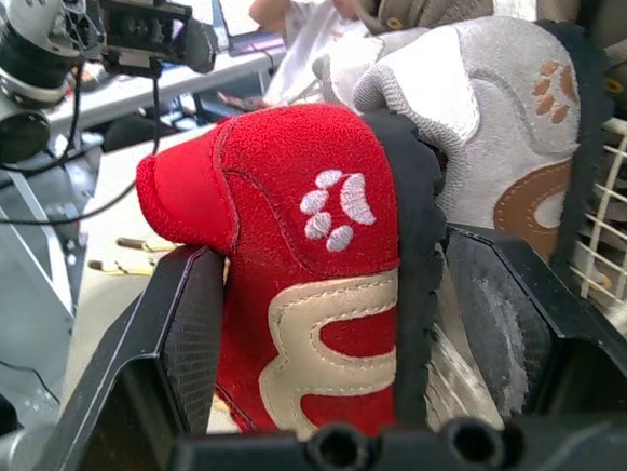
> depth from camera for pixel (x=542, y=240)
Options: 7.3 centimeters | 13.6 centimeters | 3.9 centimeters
13.6 centimeters
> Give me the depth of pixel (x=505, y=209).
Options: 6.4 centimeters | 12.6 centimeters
12.6 centimeters
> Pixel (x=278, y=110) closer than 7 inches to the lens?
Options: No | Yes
Yes
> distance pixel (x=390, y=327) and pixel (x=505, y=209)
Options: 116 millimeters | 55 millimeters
55 millimeters
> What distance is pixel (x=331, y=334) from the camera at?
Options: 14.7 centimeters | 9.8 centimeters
9.8 centimeters
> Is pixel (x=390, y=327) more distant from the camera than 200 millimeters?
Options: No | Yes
No
